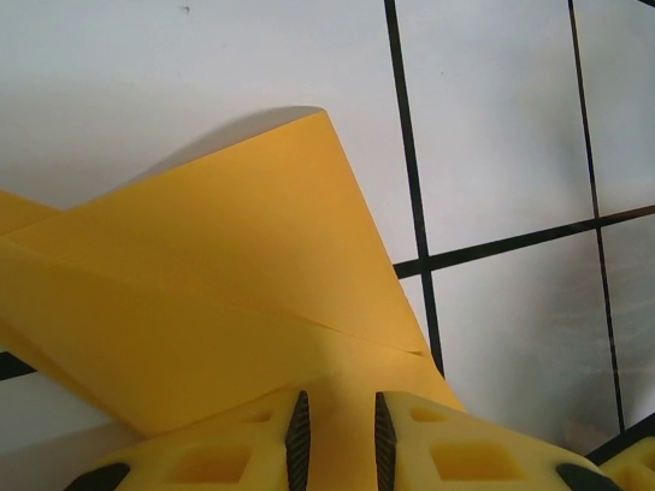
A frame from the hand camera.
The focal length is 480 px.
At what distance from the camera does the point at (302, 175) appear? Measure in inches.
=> 3.9 in
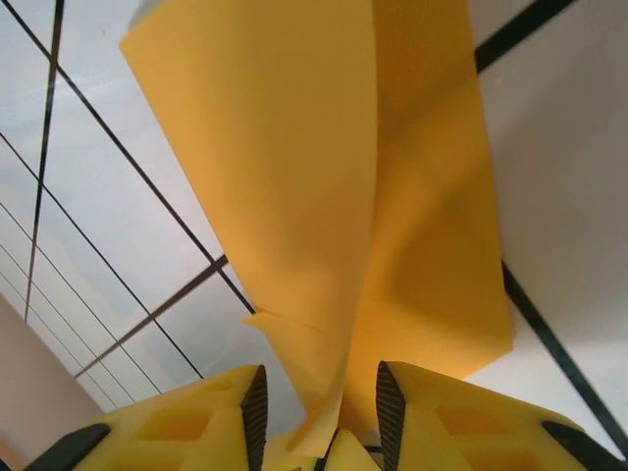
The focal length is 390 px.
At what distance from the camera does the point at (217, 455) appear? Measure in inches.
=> 2.3 in
